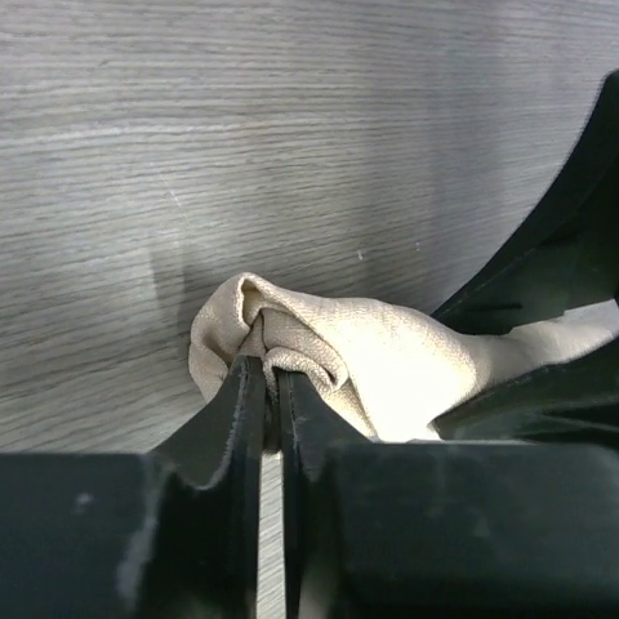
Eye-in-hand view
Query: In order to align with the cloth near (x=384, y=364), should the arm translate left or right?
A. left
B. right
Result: B. right
